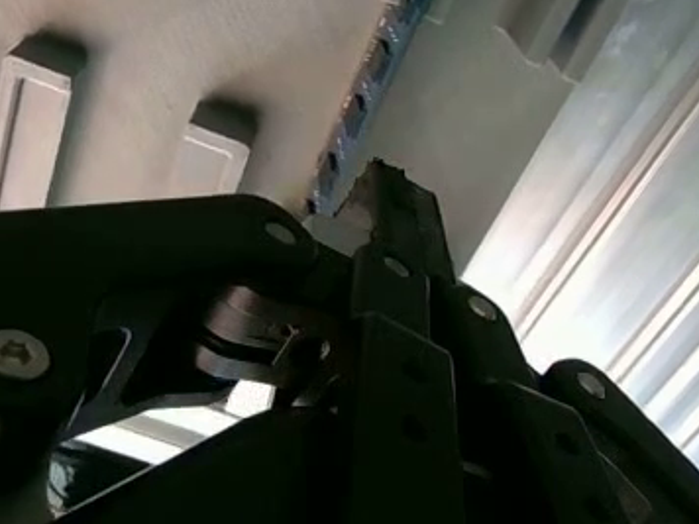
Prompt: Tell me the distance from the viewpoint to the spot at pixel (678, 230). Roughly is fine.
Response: 9 inches.

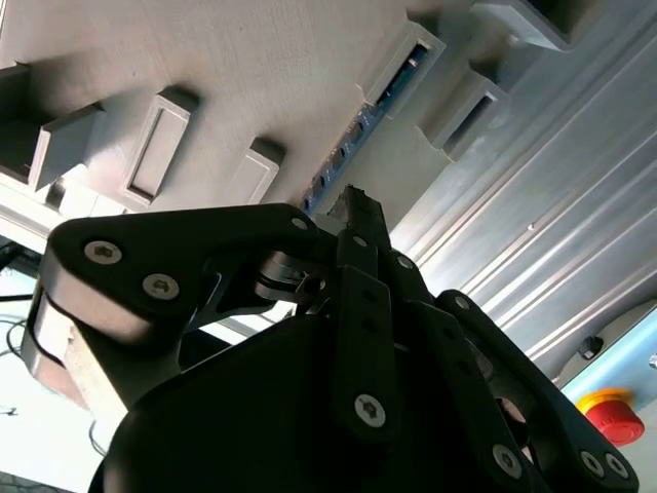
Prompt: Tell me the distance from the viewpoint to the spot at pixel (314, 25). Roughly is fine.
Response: 7 inches.

